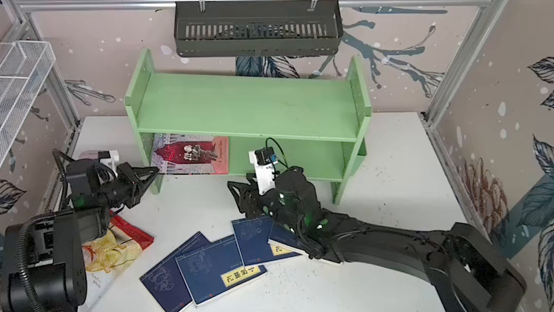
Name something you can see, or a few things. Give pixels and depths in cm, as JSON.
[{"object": "leftmost blue book", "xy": [165, 282], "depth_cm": 87.6}, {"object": "black hanging slotted basket", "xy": [203, 27], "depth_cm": 95.3}]
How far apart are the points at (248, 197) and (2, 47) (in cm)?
68.4
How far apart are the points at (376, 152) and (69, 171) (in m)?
0.852
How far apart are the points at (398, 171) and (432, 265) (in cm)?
66.8
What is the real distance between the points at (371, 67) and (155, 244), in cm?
80.7
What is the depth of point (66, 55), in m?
1.073
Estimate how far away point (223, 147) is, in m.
0.975
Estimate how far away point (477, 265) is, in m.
0.511
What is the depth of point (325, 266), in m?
0.910
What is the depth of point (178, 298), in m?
0.848
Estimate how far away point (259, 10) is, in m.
0.946
